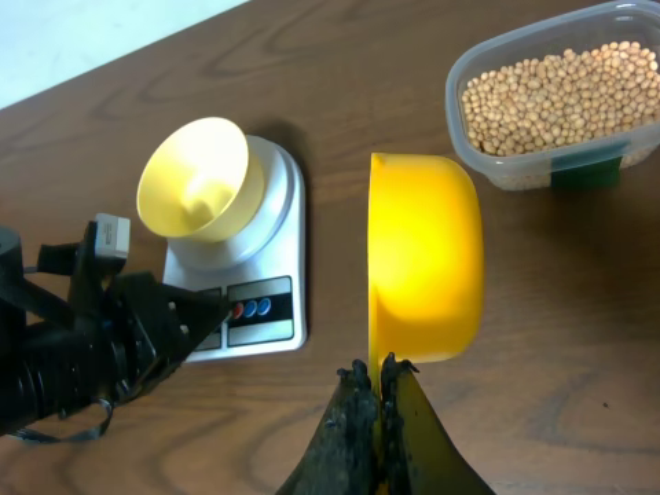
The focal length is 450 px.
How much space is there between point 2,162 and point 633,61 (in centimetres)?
83.7

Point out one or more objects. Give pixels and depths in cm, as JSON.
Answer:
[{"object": "yellow plastic measuring spoon", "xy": [425, 255], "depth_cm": 11.1}]

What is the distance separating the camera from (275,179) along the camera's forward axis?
415 mm

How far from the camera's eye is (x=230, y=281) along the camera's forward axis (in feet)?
1.367

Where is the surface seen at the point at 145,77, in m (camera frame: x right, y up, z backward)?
(-0.259, 0.239, -0.646)

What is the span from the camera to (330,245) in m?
0.410

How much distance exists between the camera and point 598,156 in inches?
10.63

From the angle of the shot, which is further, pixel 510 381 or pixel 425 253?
pixel 510 381

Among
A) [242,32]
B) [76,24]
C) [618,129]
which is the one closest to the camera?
[618,129]

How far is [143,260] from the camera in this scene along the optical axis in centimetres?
50.8

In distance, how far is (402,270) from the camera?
11.0 centimetres

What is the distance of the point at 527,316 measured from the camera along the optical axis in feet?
1.037

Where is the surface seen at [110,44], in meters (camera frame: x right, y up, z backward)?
(-0.323, 0.300, -0.680)

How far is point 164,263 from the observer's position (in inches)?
19.38

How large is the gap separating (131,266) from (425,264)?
18.48 inches

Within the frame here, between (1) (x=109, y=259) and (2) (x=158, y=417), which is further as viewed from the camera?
(2) (x=158, y=417)

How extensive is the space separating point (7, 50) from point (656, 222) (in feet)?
2.798

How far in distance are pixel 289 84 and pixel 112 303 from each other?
0.318m
